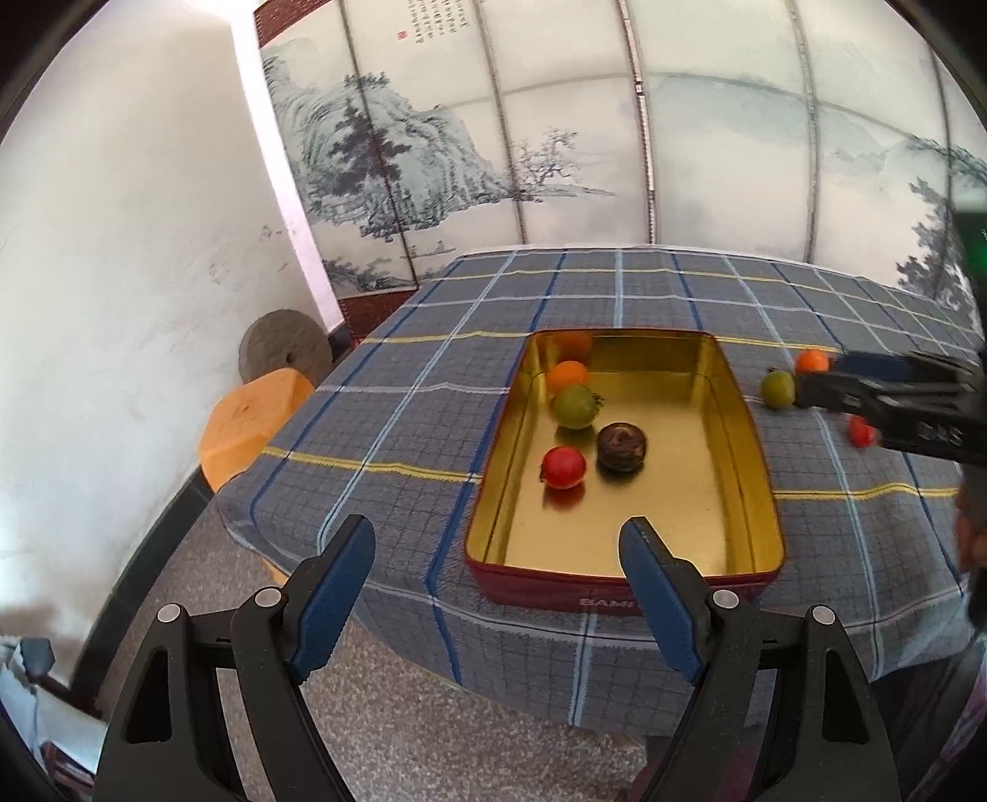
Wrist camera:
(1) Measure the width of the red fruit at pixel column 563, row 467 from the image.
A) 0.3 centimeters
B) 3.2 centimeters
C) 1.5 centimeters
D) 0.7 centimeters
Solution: B) 3.2 centimeters
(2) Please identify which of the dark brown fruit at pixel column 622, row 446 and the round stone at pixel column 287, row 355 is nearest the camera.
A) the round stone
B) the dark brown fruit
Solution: B) the dark brown fruit
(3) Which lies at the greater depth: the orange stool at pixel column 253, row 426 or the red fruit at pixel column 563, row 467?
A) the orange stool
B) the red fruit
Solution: A) the orange stool
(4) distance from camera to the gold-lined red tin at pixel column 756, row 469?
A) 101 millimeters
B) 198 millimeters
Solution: B) 198 millimeters
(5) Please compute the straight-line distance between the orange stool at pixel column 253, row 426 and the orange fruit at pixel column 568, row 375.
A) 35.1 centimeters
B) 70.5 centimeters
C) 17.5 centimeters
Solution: B) 70.5 centimeters
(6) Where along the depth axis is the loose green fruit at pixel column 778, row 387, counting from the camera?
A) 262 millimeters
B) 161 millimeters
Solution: A) 262 millimeters
